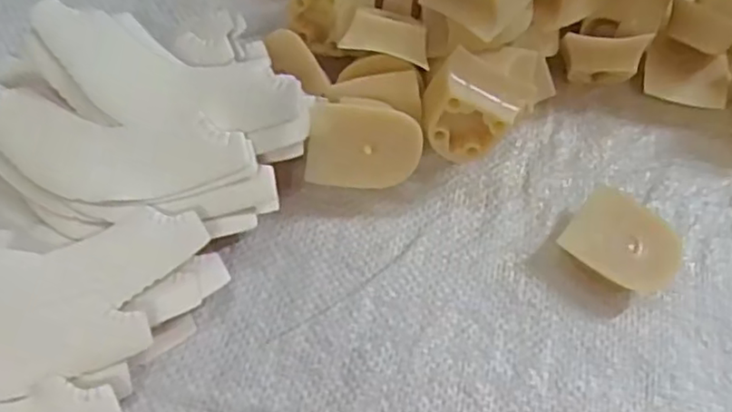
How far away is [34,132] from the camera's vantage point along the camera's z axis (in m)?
0.257

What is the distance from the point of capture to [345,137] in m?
0.263

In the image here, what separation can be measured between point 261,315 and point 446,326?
0.078m

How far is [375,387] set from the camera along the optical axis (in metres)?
0.255

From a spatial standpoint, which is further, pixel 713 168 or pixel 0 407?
pixel 713 168

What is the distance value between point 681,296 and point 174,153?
0.741 ft

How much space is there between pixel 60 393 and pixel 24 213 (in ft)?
0.240

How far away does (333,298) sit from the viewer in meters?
0.273

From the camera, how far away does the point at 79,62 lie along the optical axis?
0.849ft

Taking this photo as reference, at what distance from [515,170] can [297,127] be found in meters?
0.113

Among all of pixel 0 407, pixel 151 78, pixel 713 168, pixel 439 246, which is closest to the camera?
pixel 0 407

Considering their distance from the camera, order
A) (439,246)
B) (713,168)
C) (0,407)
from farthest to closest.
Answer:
(713,168) > (439,246) > (0,407)

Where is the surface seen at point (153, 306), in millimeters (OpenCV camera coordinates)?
(-82, 39, 245)

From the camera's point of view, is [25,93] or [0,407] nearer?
[0,407]

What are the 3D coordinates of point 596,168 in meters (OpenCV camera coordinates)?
(0.112, -0.018, 0.312)

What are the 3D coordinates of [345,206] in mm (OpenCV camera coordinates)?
(-10, 0, 293)

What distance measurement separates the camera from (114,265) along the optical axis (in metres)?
0.243

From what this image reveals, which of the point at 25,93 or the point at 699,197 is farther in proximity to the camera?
the point at 699,197

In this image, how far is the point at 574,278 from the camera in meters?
0.286

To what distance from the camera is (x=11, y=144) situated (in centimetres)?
25.7

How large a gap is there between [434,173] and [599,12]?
0.366 ft

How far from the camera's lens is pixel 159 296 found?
0.246 metres

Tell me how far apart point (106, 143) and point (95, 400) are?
0.098 meters
